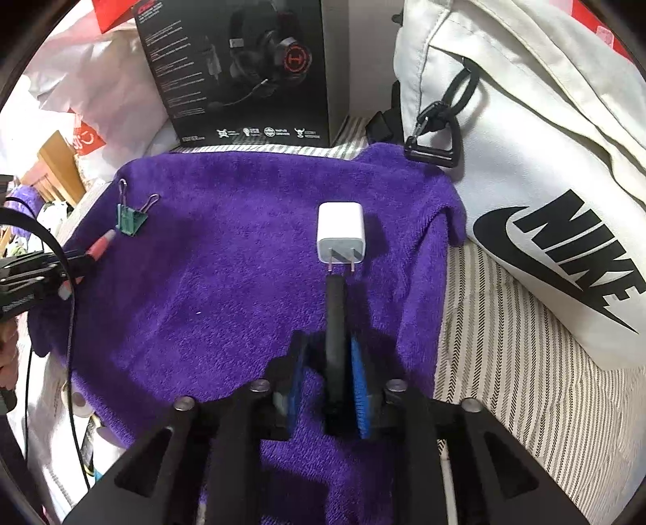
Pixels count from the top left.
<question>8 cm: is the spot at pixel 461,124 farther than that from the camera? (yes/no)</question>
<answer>yes</answer>
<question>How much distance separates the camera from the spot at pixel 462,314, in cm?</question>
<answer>14</answer>
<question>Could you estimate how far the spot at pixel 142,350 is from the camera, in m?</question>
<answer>0.13</answer>
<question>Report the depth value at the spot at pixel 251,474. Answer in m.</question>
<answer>0.04</answer>
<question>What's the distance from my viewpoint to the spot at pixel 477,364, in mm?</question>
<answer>122</answer>
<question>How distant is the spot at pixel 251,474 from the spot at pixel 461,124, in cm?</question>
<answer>16</answer>
